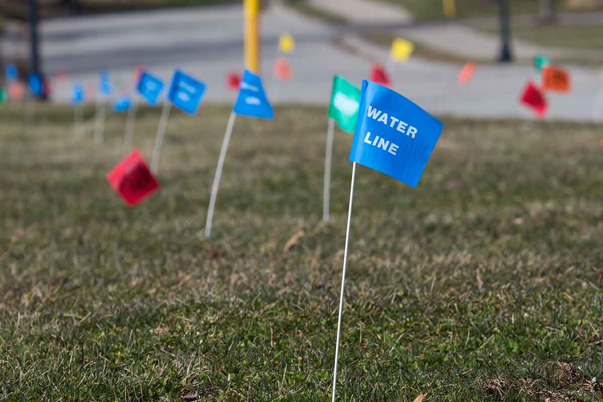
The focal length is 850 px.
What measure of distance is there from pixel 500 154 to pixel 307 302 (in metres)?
5.60

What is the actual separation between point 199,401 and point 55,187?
18.1 feet

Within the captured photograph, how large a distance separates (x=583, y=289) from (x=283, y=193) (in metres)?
3.72

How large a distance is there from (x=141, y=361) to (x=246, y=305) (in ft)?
2.30

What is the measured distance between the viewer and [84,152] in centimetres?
1095

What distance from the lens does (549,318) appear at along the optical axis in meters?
4.03

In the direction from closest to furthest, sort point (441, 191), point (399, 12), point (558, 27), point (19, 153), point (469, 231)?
point (469, 231) < point (441, 191) < point (19, 153) < point (558, 27) < point (399, 12)

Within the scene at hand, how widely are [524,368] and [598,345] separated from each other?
0.46 metres

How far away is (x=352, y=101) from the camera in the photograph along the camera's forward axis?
4.80 metres

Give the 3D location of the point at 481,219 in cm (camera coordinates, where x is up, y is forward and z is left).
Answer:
(-14, 623, -132)

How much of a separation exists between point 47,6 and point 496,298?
125 ft

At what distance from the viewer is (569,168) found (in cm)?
832

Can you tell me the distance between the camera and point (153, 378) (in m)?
3.48

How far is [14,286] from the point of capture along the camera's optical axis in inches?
191

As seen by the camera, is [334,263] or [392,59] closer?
[334,263]

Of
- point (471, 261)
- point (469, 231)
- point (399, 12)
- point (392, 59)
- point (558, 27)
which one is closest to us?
point (471, 261)

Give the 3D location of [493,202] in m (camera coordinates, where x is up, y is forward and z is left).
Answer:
(-0.01, 7.02, -1.59)

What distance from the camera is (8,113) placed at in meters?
15.9

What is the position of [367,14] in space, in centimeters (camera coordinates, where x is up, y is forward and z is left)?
(828, 3775, -294)

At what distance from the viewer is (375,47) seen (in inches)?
1075

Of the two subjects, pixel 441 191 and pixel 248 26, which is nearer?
pixel 441 191

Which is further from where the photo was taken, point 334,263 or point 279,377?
point 334,263

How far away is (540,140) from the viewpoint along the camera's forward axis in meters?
10.2
